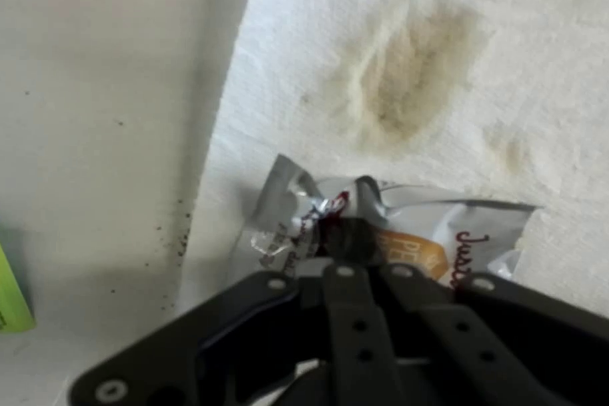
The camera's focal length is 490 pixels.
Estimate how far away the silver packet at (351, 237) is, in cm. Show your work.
Physical size ≈ 9.8 cm
Edge pixels: (251, 217), (513, 270)
Size in the image = √((513 − 251)² + (270 − 217)²) = 267 px
Depth = focal length × physical size / size in the image = 490 × 9.8 / 267 = 18.0 cm
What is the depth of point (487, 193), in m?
0.17
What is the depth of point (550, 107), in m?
0.16
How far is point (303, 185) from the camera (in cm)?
16.2
